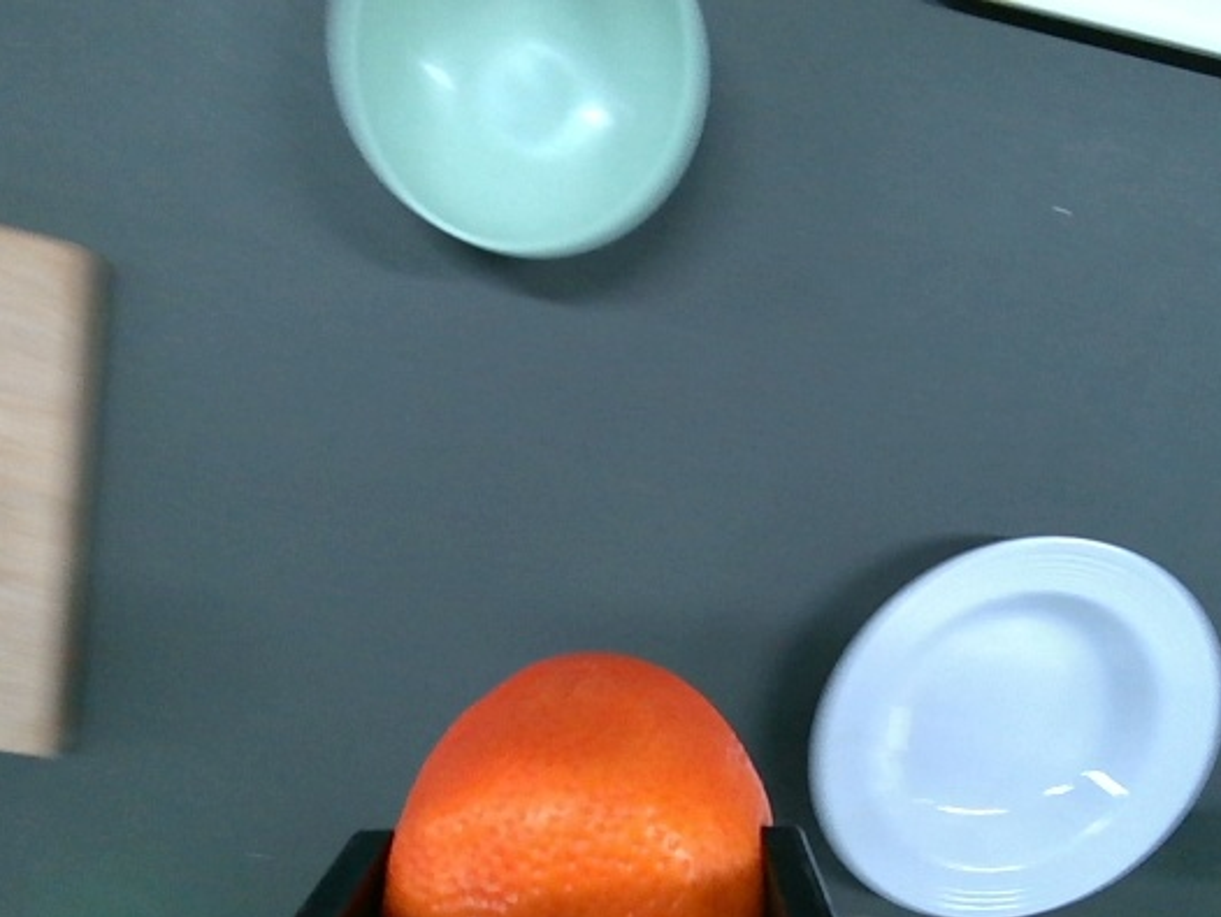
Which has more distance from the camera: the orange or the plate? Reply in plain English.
Of the plate and the orange, the one sitting further away is the plate.
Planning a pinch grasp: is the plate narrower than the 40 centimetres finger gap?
yes
